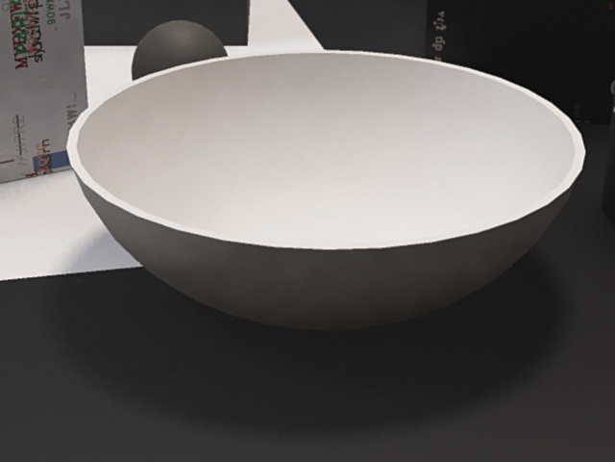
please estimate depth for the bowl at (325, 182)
49.1cm

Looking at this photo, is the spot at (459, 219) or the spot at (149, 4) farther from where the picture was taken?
the spot at (149, 4)

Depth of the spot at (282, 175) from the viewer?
49.1cm

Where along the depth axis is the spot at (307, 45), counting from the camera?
66.8cm

